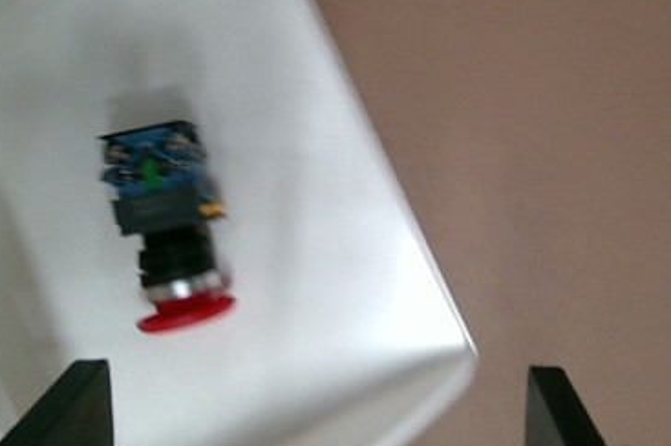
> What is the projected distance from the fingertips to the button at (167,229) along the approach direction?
Around 13.1cm forward.
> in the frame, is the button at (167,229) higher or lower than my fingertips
In the frame, the button at (167,229) appears higher than the fingertips.
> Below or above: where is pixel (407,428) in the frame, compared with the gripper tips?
In the frame, pixel (407,428) is below the gripper tips.
